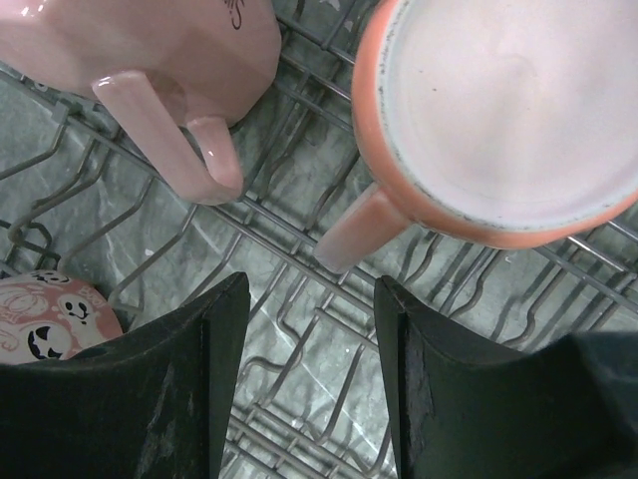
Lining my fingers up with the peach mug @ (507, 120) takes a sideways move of 0.046 metres to the right.
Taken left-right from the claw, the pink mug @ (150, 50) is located 0.045 metres to the left.
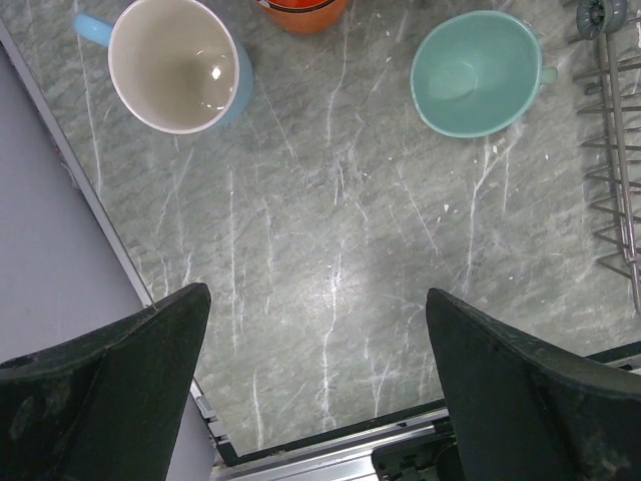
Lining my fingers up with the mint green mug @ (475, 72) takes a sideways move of 0.129 metres to the right.
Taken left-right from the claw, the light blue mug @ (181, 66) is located 0.124 metres to the left.
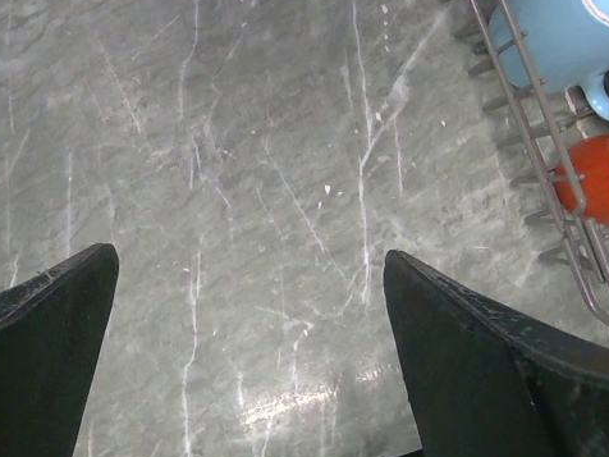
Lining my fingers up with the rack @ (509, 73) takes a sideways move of 0.181 metres to the right.
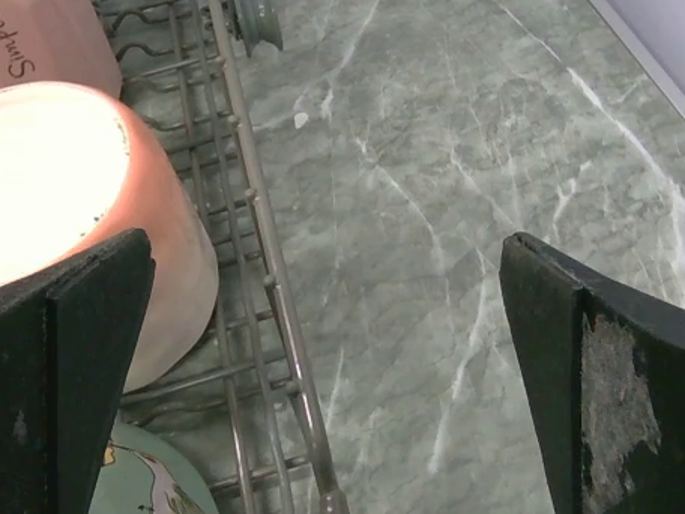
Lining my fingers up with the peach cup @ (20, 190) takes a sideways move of 0.092 metres to the left.
